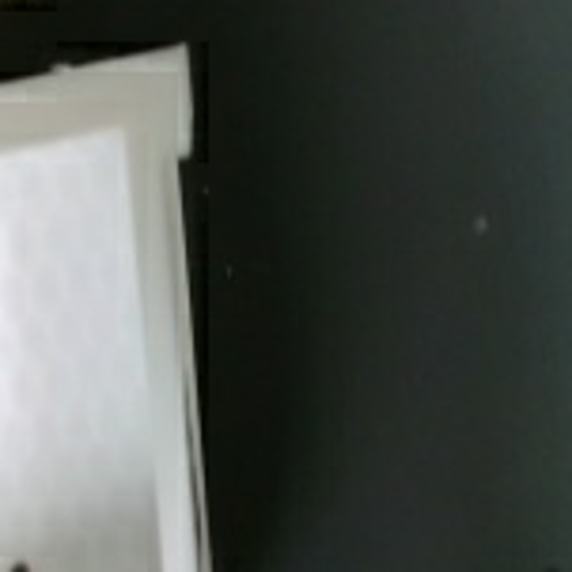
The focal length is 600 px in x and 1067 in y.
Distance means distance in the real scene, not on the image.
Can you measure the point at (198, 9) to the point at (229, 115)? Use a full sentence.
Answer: In the real scene, the point at (198, 9) and the point at (229, 115) are separated by 1.3 cm, point to point.
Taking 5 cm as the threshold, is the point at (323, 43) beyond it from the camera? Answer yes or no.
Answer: Yes.
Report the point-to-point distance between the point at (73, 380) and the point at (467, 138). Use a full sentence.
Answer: The estimated distance from the point at (467, 138) to the point at (73, 380) is 8.8 cm.
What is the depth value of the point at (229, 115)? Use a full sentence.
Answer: The picture puts the point at (229, 115) at a depth of 12.3 cm.
